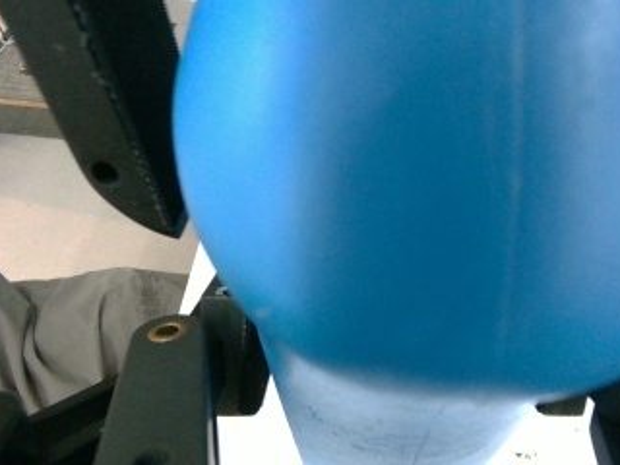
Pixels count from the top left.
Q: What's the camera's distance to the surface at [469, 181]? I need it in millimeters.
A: 42
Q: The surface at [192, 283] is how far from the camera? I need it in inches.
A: 12.5
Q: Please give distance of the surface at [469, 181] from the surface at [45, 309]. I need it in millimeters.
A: 463
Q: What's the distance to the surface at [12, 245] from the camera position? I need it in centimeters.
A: 114.1
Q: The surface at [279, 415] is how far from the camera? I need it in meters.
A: 0.266
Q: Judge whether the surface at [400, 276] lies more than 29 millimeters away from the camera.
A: Yes
